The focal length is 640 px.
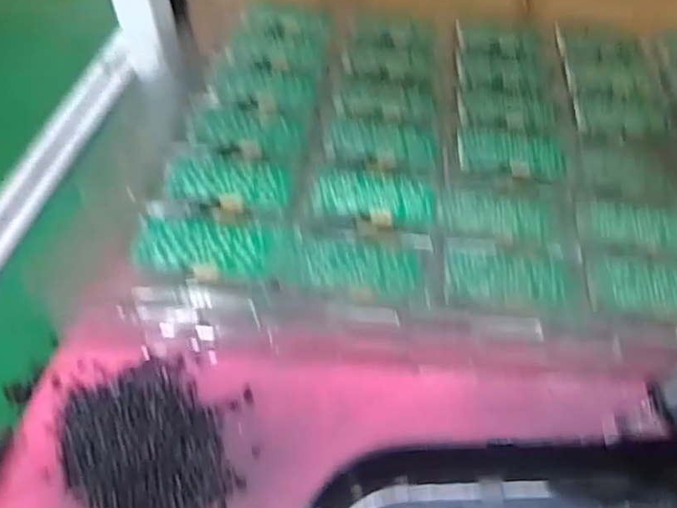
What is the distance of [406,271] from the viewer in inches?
19.01

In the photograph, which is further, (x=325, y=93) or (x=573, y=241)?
(x=325, y=93)

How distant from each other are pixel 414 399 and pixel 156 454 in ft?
0.572

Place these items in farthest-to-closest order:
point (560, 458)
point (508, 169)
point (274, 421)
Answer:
point (508, 169) > point (274, 421) > point (560, 458)

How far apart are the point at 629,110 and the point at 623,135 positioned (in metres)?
0.040

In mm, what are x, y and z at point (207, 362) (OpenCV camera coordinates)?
(-95, 81, 489)

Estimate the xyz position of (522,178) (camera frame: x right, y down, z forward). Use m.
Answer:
(0.163, -0.067, 0.557)

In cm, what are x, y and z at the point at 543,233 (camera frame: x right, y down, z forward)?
(17.0, -1.7, 51.9)

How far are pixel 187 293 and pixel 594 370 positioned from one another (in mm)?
296

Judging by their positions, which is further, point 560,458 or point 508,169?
point 508,169

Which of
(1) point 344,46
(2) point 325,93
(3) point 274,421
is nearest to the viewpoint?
(3) point 274,421

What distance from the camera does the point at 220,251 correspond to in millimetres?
491

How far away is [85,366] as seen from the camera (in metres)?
0.490

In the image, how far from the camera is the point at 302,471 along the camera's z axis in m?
0.428

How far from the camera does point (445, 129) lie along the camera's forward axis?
59.8 centimetres

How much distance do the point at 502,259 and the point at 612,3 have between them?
0.720m

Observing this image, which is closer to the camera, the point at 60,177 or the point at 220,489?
the point at 220,489

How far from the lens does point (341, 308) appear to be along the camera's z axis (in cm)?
46.5

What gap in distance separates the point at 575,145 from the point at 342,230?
0.248 m

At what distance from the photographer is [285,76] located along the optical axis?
0.644m

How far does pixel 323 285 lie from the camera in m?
0.476

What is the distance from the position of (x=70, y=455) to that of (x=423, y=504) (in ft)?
0.759

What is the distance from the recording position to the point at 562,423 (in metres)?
0.431
